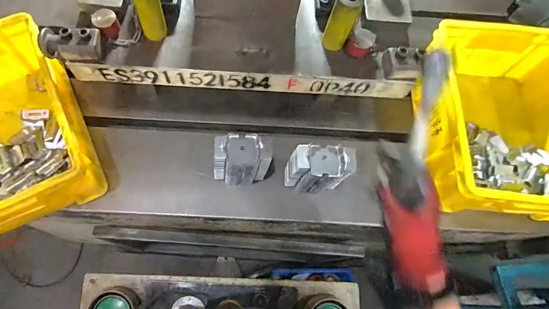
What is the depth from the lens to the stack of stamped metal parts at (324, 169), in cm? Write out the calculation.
Edges: (285, 168), (356, 168)
True size across the line of sight ≈ 12.0 cm
Size in the image = 356 − 285 = 71 px
Focal length ≈ 320 px
Distance = focal length × true size ÷ size in the image = 320 × 12.0 ÷ 71 = 54.1 cm
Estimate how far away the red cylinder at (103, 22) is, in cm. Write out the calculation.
Edges: (108, 8), (108, 39)
True size across the line of sight ≈ 5.1 cm
Size in the image = 39 − 8 = 31 px
Distance = focal length × true size ÷ size in the image = 320 × 5.1 ÷ 31 = 52.6 cm
